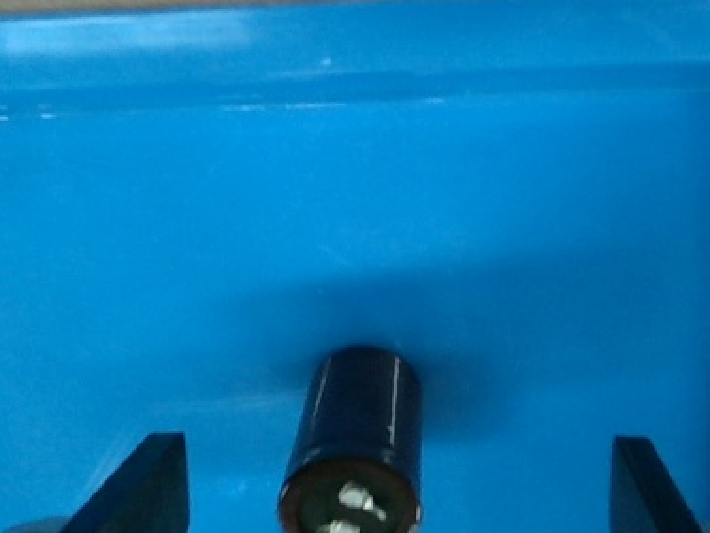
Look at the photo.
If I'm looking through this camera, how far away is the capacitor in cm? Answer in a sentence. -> From the lens, the capacitor is about 15.3 cm away.
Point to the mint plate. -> I don't see the mint plate anywhere in the frame.
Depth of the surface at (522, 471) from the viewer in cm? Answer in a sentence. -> The camera is separated from the surface at (522, 471) by 20.6 cm.
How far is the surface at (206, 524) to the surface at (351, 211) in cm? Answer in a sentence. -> Going straight from the surface at (206, 524) to the surface at (351, 211) covers 10.5 cm.
